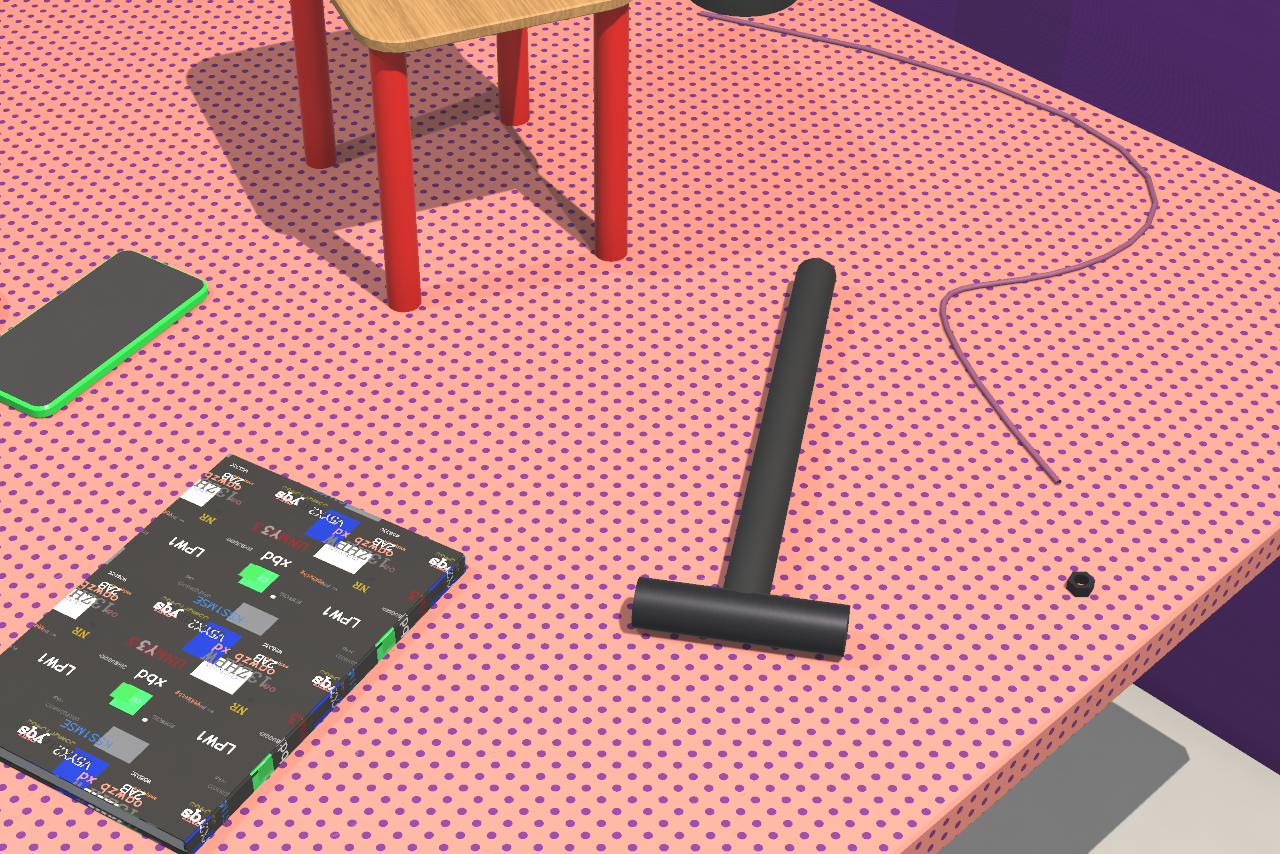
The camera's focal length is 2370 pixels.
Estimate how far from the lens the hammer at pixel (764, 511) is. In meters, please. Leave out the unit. 1.27
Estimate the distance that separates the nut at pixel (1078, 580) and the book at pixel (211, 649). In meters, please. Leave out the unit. 0.46
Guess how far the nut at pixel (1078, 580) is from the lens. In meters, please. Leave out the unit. 1.26
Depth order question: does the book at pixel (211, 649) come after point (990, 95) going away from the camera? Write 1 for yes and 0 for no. 0
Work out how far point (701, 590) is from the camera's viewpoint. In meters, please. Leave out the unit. 1.22
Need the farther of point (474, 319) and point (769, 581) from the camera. point (474, 319)
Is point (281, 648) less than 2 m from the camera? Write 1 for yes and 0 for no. 1
